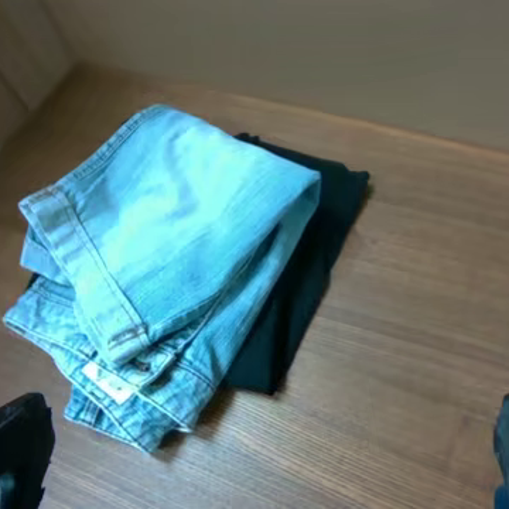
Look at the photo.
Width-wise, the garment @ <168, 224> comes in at 236 mm.
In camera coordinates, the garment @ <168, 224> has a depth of 423 mm.
